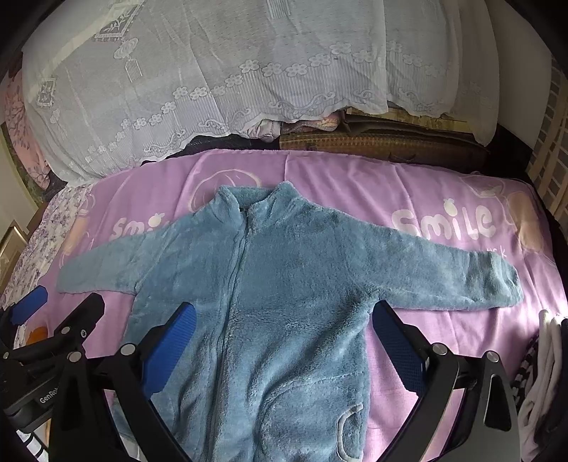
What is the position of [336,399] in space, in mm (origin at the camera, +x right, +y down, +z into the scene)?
(55, 171, 187)

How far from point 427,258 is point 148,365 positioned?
0.36 metres

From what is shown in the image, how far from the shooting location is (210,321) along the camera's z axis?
0.879 feet

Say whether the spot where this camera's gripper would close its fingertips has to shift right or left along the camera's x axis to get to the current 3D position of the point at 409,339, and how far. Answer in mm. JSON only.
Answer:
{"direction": "right", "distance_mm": 50}

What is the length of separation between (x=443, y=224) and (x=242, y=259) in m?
0.35

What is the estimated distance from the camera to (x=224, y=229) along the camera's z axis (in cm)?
36.8

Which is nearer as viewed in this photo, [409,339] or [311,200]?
[409,339]

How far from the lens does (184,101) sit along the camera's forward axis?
488 mm

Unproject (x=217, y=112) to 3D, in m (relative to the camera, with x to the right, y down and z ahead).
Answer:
(-0.198, -0.368, 0.527)

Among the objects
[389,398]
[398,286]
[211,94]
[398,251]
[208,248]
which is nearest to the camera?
[389,398]

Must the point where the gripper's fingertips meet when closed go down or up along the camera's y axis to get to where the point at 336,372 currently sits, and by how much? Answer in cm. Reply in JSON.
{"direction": "down", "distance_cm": 10.9}

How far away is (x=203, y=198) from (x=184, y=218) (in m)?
0.07

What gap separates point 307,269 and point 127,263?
0.34 metres

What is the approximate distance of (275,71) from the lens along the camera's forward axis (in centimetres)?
41.9

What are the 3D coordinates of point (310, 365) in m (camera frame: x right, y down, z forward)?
(0.028, 0.140, 0.219)

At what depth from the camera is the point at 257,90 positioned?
1.532ft

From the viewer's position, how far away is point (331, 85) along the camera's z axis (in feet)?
1.41

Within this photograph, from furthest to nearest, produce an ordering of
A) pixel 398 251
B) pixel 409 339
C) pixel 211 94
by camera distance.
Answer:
pixel 211 94 > pixel 398 251 > pixel 409 339

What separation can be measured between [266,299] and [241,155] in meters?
0.39

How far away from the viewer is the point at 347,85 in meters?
0.42

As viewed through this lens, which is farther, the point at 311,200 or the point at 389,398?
the point at 311,200

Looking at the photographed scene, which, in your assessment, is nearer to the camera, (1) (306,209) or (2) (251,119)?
(1) (306,209)

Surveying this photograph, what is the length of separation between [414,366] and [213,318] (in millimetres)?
260

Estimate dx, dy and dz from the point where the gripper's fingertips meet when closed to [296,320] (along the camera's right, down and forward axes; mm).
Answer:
(12, 61, 131)

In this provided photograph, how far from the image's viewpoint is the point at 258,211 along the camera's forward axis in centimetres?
37.2

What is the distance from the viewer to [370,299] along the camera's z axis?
26.5cm

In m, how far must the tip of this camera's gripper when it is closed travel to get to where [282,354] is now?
0.14
